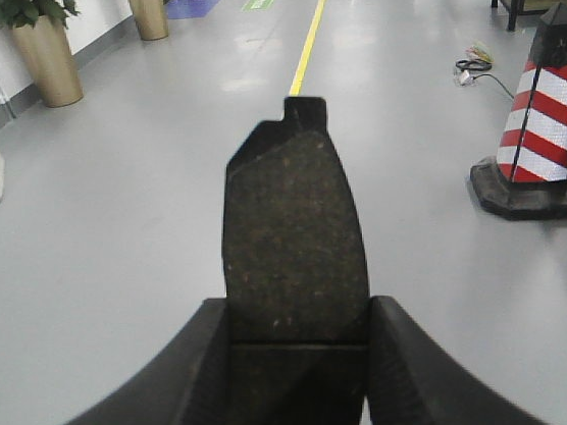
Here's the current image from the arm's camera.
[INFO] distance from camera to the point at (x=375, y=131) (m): 2.40
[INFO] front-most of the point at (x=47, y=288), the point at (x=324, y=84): point at (x=47, y=288)
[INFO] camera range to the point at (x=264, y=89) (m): 3.01
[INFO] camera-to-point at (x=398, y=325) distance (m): 0.11
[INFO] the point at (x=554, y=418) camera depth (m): 1.15
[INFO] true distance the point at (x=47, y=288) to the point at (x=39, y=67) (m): 1.86
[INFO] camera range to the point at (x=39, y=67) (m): 3.07
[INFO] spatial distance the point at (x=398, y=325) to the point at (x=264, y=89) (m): 3.01
